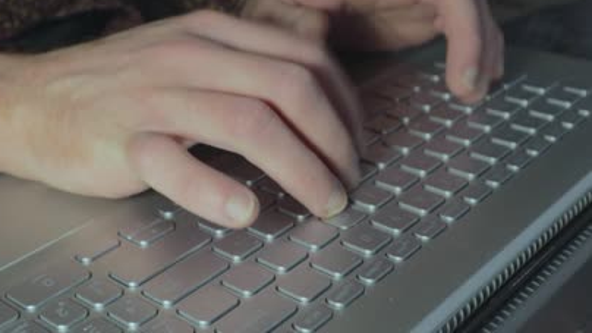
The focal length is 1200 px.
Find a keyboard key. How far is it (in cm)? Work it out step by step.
Position in the image: (154, 257)
Edges: (110, 275), (230, 235)
Apparent span = sqrt((230 - 110)**2 + (275 - 235)**2) = 126 px
Physical span ~ 3.8 cm
Distance = focal length * physical span / apparent span = 1200 * 3.8 / 126 = 36.2 cm
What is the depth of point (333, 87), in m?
0.405
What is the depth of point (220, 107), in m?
0.377
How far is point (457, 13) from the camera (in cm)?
48.0
